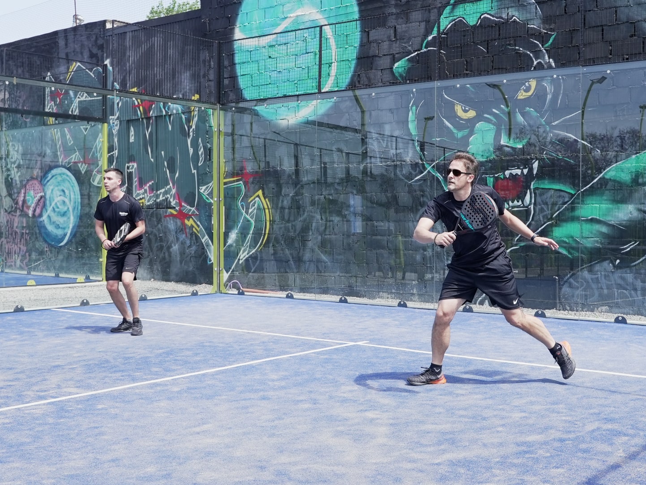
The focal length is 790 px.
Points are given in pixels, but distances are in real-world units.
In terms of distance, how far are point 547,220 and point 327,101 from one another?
4123 millimetres

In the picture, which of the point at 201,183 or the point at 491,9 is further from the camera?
the point at 201,183

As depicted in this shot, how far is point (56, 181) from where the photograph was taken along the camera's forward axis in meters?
15.3

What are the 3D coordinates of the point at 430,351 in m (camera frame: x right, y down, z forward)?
(1.06, 1.08, 7.83)

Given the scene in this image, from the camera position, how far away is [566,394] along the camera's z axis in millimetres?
5864

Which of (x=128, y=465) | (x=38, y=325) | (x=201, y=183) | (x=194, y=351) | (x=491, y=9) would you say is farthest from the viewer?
(x=201, y=183)

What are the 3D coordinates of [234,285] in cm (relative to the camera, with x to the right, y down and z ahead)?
(-155, 75, 1403)

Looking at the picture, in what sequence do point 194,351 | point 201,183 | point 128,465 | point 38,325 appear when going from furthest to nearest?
point 201,183, point 38,325, point 194,351, point 128,465

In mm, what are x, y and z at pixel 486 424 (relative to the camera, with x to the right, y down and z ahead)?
(1036, 1149, 4986)

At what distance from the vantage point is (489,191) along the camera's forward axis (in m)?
6.27

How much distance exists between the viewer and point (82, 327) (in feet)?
31.9

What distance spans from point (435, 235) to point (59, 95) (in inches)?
475

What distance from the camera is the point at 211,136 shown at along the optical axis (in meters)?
14.1

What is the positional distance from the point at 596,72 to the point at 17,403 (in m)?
8.08

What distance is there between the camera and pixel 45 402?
572 centimetres

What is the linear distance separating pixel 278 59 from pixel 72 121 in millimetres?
4028

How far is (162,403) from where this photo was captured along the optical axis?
5.64 meters

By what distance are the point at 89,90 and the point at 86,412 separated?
7289 millimetres

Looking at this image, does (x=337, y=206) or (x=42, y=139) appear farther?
(x=42, y=139)

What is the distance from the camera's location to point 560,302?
10583 mm

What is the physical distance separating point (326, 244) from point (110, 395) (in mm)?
7243

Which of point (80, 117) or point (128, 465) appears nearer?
point (128, 465)

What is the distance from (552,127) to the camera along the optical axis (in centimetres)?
1062
